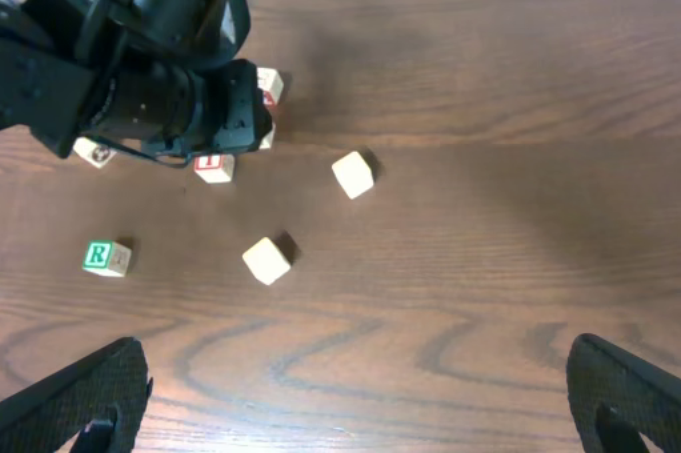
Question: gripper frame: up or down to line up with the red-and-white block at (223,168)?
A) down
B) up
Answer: A

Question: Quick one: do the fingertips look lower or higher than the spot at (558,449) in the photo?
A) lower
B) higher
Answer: B

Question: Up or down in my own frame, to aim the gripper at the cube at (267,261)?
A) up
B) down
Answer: B

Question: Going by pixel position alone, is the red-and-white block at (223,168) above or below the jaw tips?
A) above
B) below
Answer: A

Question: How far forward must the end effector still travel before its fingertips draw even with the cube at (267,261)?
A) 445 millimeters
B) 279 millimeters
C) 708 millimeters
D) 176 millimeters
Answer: B

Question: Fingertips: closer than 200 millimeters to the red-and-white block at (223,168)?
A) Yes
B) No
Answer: B

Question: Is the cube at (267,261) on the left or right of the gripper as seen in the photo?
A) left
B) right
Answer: A

